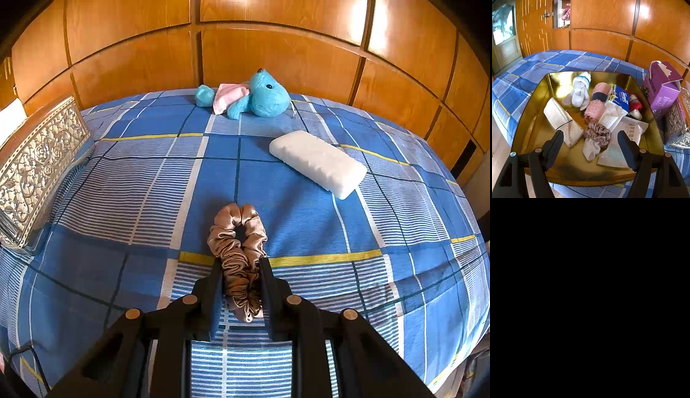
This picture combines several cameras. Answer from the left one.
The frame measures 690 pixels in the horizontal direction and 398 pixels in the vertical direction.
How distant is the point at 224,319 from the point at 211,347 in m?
0.02

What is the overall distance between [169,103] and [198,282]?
32.3cm

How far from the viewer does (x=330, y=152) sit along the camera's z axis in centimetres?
18.0

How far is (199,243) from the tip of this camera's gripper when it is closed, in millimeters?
34

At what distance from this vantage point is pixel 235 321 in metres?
0.10

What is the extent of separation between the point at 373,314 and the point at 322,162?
0.14 metres

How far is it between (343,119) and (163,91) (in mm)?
389

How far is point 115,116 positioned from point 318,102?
413 mm

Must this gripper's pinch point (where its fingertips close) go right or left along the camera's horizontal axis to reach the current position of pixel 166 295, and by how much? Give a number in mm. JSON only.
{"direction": "left", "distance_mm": 48}

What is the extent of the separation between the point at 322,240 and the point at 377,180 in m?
0.14

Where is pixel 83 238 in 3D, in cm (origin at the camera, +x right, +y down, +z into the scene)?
(-13.7, 2.1, 12.0)

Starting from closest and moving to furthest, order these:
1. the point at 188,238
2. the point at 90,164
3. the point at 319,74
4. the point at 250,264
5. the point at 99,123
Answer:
the point at 250,264
the point at 188,238
the point at 90,164
the point at 99,123
the point at 319,74

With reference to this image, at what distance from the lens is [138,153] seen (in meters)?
0.19

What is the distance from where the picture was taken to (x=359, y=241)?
0.449ft

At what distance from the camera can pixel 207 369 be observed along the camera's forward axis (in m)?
0.08

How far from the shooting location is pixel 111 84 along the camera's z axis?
0.32 m

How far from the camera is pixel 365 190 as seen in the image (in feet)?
0.58

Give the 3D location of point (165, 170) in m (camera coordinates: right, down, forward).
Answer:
(-0.076, -0.044, 0.177)

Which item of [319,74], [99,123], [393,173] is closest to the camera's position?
[393,173]

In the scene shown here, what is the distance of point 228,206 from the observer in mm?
133

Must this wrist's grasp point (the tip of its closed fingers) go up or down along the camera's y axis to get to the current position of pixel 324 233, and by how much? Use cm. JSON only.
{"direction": "up", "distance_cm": 2.0}

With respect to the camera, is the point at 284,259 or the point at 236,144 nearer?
the point at 284,259

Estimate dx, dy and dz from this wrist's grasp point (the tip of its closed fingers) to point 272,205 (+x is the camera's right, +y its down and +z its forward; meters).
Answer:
(0.025, -0.043, 0.027)

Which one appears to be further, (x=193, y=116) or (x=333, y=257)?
(x=193, y=116)

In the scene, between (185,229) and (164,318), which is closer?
(164,318)

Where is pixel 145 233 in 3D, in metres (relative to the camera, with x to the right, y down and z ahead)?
(-0.074, 0.015, 0.133)

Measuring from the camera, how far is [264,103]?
0.727ft
